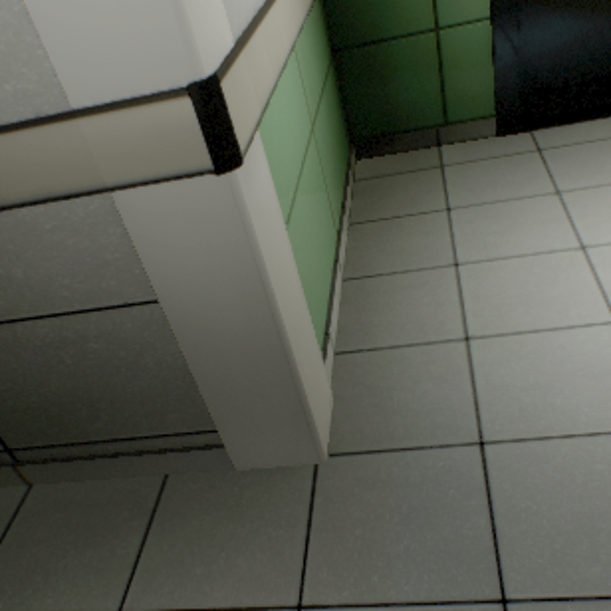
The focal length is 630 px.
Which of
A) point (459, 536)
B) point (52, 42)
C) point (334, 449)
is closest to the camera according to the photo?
point (52, 42)

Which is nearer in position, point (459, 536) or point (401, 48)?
point (459, 536)

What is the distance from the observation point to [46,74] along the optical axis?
1.36 meters

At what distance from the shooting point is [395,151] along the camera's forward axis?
375 centimetres

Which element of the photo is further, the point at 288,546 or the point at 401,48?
the point at 401,48

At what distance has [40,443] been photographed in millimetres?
2049

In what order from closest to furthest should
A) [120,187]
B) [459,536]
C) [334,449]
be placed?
1. [120,187]
2. [459,536]
3. [334,449]

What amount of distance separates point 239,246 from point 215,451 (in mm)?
747

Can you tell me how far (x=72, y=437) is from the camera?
6.61ft

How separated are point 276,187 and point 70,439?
1029mm

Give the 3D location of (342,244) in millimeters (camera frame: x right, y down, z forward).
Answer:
(167, -259, 2860)

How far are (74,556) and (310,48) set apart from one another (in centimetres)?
218

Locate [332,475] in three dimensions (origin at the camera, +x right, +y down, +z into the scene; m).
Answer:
(0.08, 0.52, 1.88)

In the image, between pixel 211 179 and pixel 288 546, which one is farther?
pixel 288 546

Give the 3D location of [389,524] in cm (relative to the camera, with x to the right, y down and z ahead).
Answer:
(23, 60, 169)

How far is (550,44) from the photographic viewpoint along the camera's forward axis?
345 cm

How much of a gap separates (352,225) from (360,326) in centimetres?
84

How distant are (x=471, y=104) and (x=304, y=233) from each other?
186 centimetres

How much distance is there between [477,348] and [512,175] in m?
1.35

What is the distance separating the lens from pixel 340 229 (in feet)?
9.64

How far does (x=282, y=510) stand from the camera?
181 centimetres

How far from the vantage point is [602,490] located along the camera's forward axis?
1.62 metres

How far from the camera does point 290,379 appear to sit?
5.71ft
